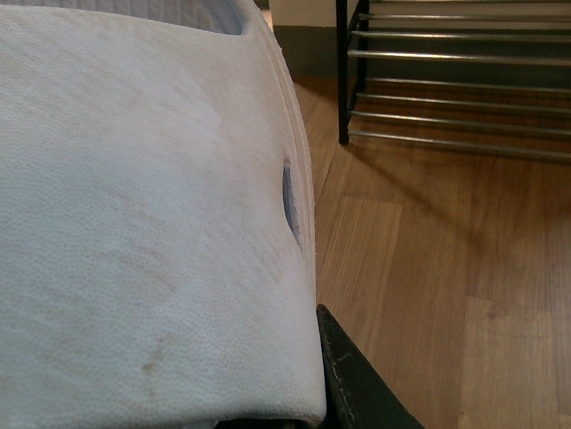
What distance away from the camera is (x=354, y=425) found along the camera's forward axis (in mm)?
61

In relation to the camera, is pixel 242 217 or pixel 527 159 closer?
pixel 242 217

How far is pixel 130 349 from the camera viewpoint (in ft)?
0.178

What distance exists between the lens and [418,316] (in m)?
0.541

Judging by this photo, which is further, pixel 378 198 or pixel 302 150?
pixel 378 198

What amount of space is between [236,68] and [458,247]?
1.921 feet

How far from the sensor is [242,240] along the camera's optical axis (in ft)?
0.219

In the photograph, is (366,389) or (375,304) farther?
(375,304)

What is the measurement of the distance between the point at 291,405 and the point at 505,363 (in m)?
0.533

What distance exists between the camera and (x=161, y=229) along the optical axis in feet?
0.199

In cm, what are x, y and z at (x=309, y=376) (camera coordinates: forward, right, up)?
(6.7, 0.4, -2.8)

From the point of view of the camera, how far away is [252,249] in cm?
6.7

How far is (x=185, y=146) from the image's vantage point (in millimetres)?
69

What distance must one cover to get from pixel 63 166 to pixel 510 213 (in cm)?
69.2

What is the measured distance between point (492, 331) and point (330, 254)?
242mm

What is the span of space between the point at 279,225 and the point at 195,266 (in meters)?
0.020

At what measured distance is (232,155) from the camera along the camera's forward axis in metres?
0.074

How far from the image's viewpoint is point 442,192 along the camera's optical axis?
26.43 inches

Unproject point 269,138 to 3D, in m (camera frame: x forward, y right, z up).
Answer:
(0.086, -0.003, 0.016)

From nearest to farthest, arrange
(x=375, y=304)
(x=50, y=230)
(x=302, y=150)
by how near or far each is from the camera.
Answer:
(x=50, y=230) < (x=302, y=150) < (x=375, y=304)

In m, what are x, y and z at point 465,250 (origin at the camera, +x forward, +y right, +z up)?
(0.598, 0.269, -0.055)

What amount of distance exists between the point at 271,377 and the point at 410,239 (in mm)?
588

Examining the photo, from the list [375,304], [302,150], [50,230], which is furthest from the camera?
[375,304]
